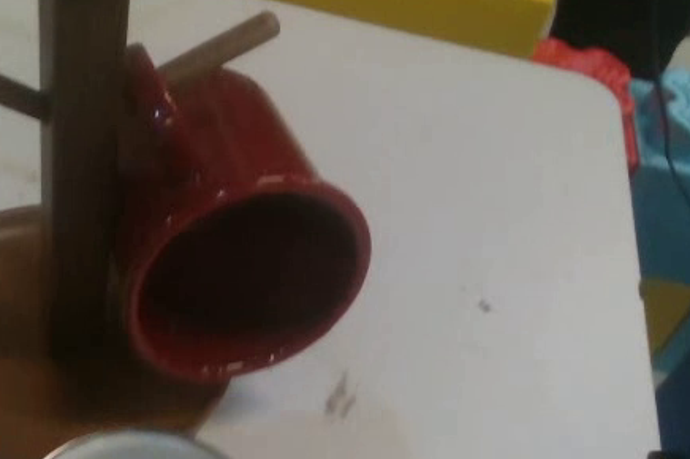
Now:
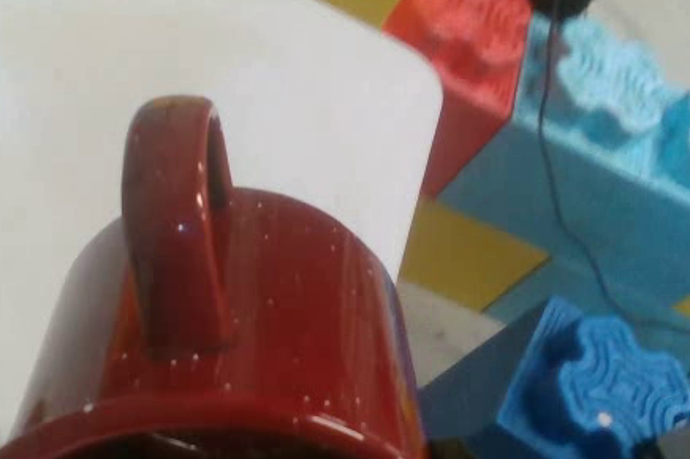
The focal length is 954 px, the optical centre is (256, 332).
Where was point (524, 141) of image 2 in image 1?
[658, 181]
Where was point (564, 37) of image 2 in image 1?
[665, 86]
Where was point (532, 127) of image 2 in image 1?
[663, 165]
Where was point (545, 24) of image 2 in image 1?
[644, 83]
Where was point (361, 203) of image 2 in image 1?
[589, 186]
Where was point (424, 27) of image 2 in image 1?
hidden
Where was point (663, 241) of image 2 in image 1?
out of view
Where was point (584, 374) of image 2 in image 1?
out of view
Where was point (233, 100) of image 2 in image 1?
[461, 130]
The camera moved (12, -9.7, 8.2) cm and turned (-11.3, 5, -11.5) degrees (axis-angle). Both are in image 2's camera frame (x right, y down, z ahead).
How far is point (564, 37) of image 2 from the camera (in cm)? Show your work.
In image 1: (665, 86)
Lens distortion: small
Without the rotation = (665, 86) rotated by (11.3, -5, 11.5) degrees = (653, -30)
Parallax in x = 653 − 564 = 89 px
Pixels from centre = 653 − 256 = 397 px
Depth = (focal length × move right − pixels from centre × move ahead) ÷ parallax = (954 × 12 − 397 × 8.2) ÷ 89 = (11448 − 3255.4) ÷ 89 = 8192.6 ÷ 89 = 92.1 cm
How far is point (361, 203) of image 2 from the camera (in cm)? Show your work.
In image 1: (589, 186)
Lens distortion: small
Without the rotation = (589, 186) rotated by (11.3, -5, 11.5) degrees = (552, 57)
Parallax in x = 552 − 361 = 191 px
Pixels from centre = 552 − 256 = 296 px
Depth = (focal length × move right − pixels from centre × move ahead) ÷ parallax = (954 × 12 − 296 × 8.2) ÷ 191 = (11448 − 2427.2) ÷ 191 = 9020.8 ÷ 191 = 47.2 cm
